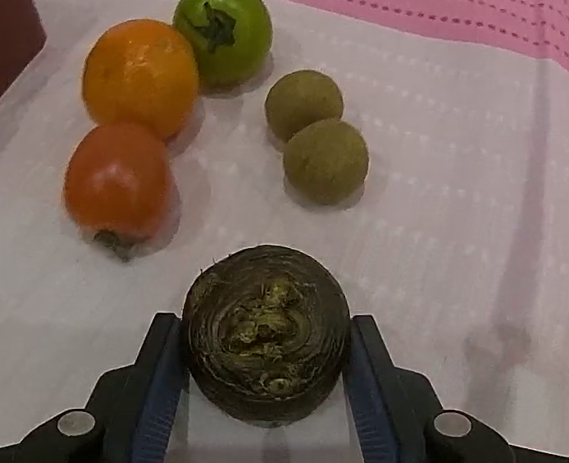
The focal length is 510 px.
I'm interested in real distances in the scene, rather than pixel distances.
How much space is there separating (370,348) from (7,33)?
0.184 m

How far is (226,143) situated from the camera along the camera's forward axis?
0.169 m

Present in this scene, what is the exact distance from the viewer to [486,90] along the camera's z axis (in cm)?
18.3

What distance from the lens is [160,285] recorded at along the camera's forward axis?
0.142m

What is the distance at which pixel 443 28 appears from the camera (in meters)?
0.203

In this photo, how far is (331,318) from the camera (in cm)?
11.3

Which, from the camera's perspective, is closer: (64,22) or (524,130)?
(524,130)

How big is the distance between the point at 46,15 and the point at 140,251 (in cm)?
14.9

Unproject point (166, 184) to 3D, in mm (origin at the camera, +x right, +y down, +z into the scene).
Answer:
(-33, -13, 138)

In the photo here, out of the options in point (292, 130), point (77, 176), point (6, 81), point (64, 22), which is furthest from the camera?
point (64, 22)

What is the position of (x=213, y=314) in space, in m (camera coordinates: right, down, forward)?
(-0.016, 0.019, 0.112)

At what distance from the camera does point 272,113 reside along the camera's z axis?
0.158 meters

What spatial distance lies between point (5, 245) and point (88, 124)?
0.182 ft

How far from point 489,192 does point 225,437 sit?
11.2 cm

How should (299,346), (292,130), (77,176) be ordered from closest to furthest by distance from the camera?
(299,346)
(77,176)
(292,130)

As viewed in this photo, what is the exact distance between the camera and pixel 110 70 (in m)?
0.144

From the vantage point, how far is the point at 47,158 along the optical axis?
166 millimetres

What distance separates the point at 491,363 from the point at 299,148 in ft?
0.271

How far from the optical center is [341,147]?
0.146 m

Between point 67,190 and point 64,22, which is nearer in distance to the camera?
point 67,190

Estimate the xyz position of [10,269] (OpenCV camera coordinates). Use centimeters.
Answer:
(-8.6, 1.3, 14.3)

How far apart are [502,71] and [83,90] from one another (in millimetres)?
162

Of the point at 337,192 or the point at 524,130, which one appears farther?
the point at 524,130
